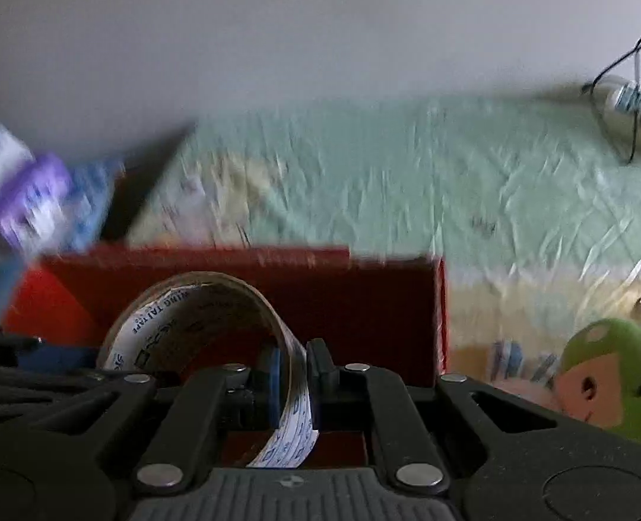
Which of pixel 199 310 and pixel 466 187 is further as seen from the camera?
pixel 466 187

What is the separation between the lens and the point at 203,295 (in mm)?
140

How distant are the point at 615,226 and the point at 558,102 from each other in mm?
232

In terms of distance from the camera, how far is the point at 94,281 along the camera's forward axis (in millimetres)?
294

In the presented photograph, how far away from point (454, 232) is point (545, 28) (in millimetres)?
340

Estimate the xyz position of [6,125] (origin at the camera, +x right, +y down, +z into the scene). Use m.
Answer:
(-0.600, -0.254, 0.663)

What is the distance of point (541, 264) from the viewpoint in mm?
352

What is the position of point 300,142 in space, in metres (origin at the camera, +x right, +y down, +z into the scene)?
(-0.025, -0.146, 0.534)

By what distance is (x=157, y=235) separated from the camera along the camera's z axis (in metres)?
0.463

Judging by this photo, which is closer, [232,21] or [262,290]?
[262,290]

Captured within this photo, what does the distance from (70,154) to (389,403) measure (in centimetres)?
81.9

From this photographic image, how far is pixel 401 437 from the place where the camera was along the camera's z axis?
67 mm

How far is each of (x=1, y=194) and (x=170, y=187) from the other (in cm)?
26.3

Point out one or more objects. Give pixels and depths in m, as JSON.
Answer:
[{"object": "red box", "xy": [354, 304], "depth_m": 0.272}, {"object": "tape roll", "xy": [199, 310], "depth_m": 0.146}, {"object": "green plush", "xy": [609, 375], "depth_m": 0.211}]

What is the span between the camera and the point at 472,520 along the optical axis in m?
0.048

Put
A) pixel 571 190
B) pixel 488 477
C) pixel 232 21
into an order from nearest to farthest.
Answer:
pixel 488 477 → pixel 571 190 → pixel 232 21

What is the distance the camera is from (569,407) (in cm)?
21.7

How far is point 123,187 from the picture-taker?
666 mm
